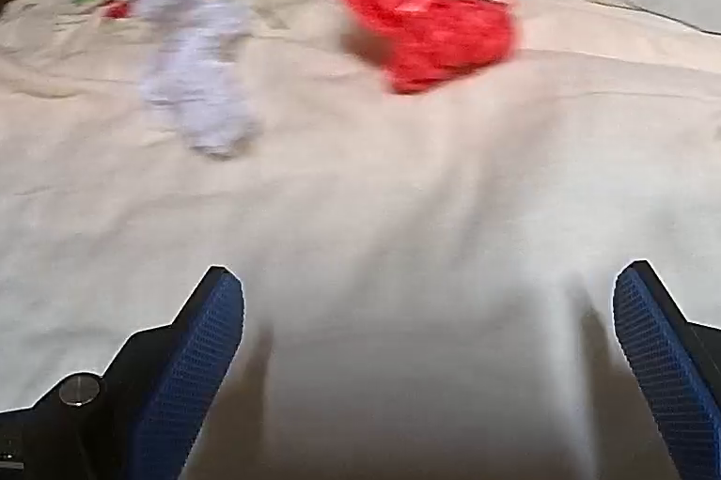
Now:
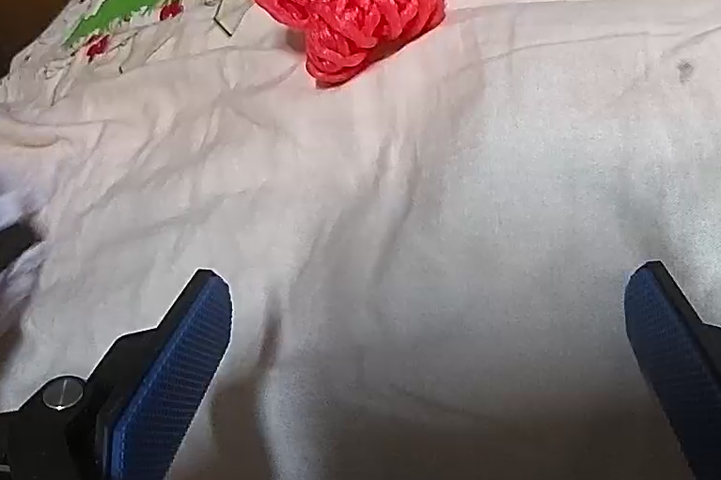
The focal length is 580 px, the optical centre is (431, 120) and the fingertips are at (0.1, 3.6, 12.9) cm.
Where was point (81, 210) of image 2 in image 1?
[109, 167]
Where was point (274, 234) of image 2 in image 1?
[342, 219]
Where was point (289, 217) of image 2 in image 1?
[358, 205]
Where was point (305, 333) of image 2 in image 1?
[376, 310]
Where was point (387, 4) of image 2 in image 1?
[473, 31]
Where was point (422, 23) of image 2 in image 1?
[499, 54]
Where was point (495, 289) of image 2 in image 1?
[558, 286]
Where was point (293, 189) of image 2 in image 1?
[364, 180]
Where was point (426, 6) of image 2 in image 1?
[506, 40]
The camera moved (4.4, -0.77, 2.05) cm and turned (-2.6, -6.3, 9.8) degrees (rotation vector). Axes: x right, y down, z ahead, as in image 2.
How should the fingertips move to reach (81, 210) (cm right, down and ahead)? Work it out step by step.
Same point in image 1: (109, 167)
Lens distortion: too large to triangulate
Depth by eye ≈ 22.4 cm
Right of the camera ≈ -15.7 cm
Down from the camera ≈ 4.1 cm
Offset = (right, down, depth) - fingertips = (-15.7, 4.1, 22.4) - (0.1, 3.6, 12.9) = (-15.8, 0.5, 9.5) cm
Is that point where the fingertips would close? no
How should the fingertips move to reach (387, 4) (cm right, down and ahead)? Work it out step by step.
Same point in image 1: (473, 31)
Lens distortion: small
Corrected for the turn = (473, 31) rotated by (2.6, 6.3, -9.8) degrees = (520, -9)
Parallax in x = 520 - 387 = 133 px
Pixels from centre = 520 - 431 = 89 px
Depth = (focal length × move right - pixels from centre × move ahead) / parallax = (580 × 4.4 - 89 × 2.05) / 133 = (2552 - 182.45) / 133 = 2369.55 / 133 = 17.8 cm
Right of the camera = (x - centre x) × depth / focal length = (387 - 431) × 17.8 / 580 = -1.4 cm
Down from the camera = (y - centre y) × depth / focal length = (4 - 120) × 17.8 / 580 = -3.6 cm
Offset = (right, down, depth) - fingertips = (-1.4, -3.6, 17.8) - (0.1, 3.6, 12.9) = (-1.5, -7.2, 4.9) cm
Is that point where the fingertips would close? no
